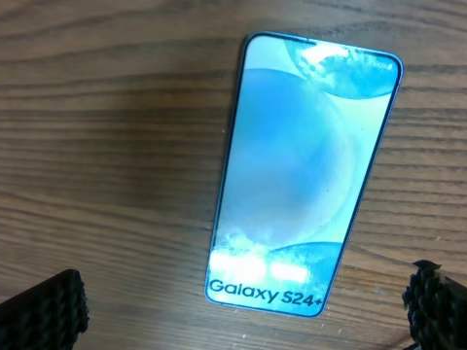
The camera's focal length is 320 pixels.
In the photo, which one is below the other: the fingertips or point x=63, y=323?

point x=63, y=323

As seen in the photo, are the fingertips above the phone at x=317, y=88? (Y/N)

N

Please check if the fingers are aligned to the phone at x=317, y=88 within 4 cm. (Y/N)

N

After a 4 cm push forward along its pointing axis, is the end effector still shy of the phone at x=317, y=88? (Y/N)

Y

